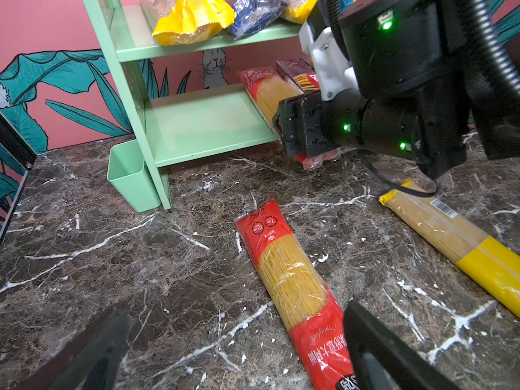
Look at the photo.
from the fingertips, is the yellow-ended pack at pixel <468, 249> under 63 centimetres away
Yes.
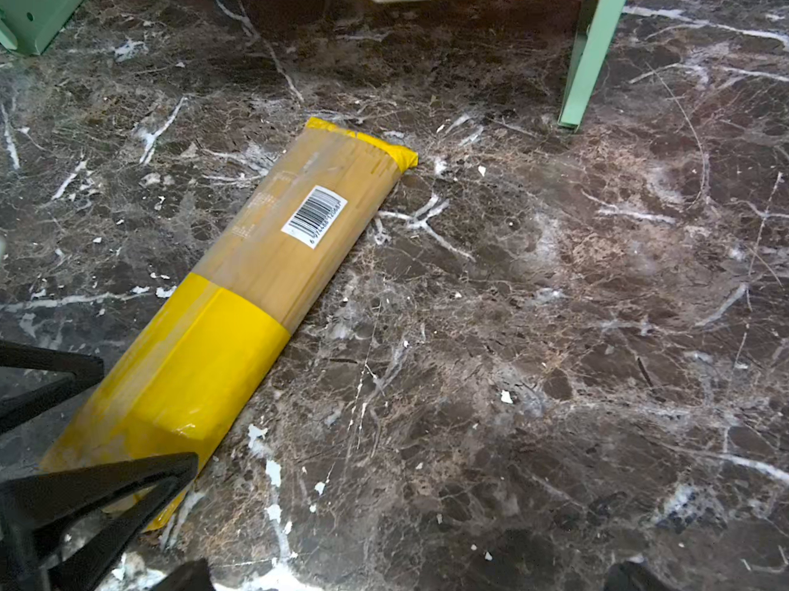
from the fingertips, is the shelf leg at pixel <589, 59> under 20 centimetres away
No.
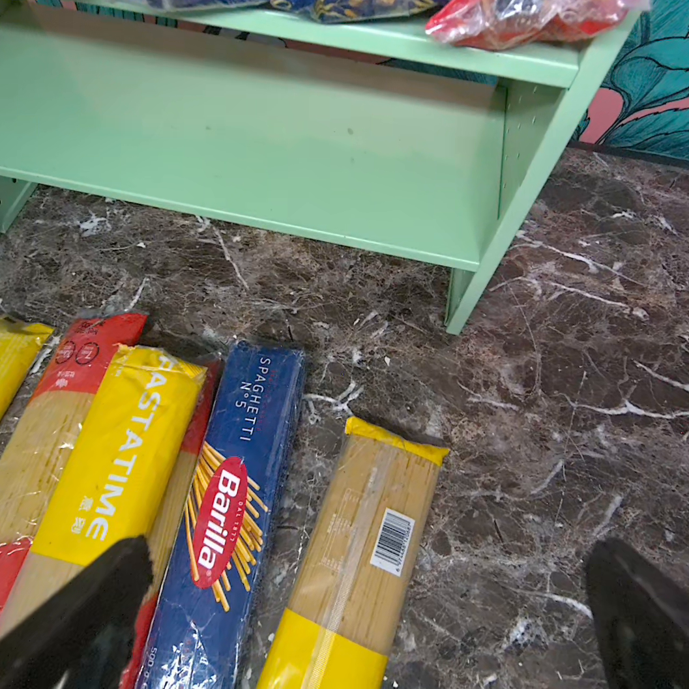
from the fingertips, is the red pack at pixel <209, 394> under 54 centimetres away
Yes.
